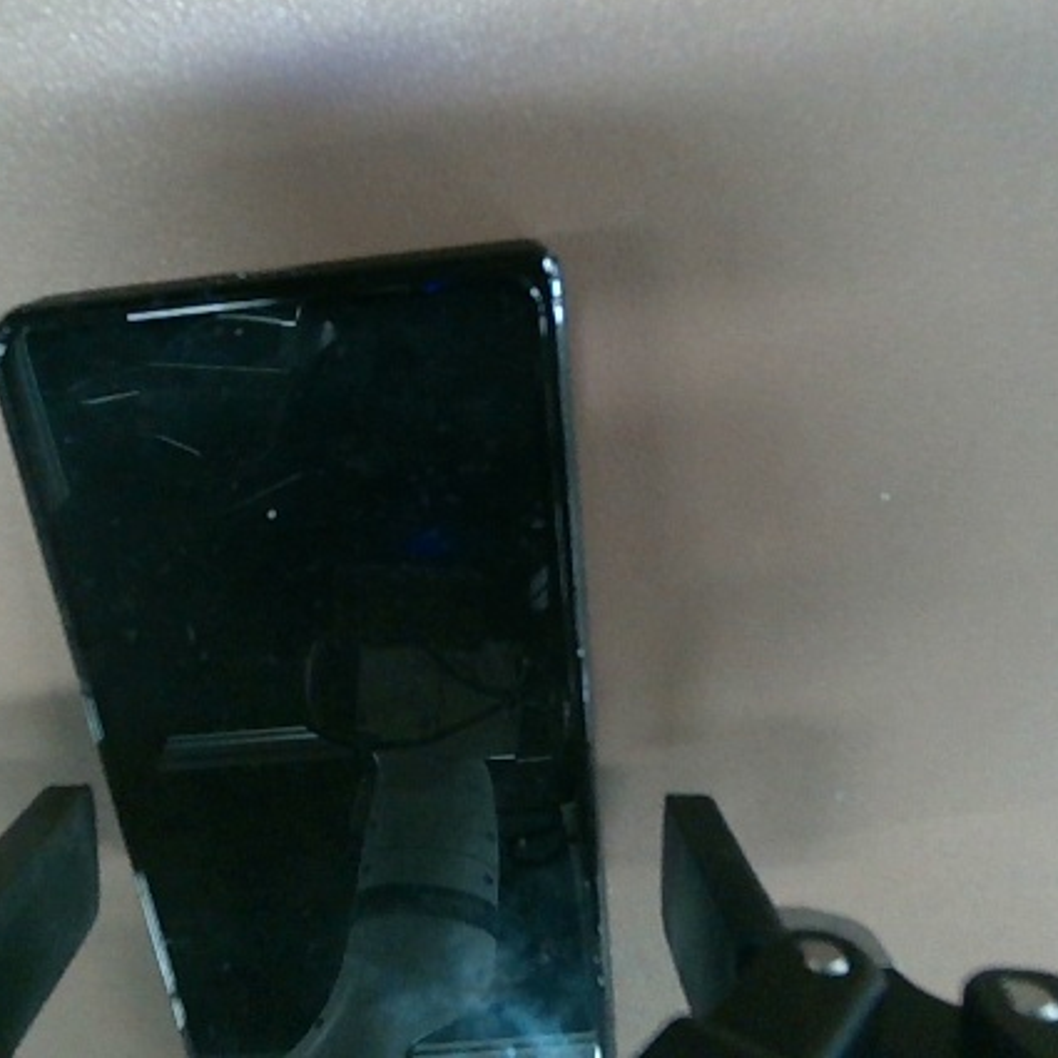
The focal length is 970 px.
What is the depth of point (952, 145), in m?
0.121
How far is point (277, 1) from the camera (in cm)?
11.4
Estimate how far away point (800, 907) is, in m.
0.165
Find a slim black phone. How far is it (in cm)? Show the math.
Position in the image: (299, 474)
Opposite edges: (80, 681), (584, 648)
Size in the image = √((584 - 80)² + (681 - 648)²) = 505 px
Actual size ≈ 7.0 cm
Depth = focal length × actual size / size in the image = 970 × 7.0 / 505 = 13.4 cm
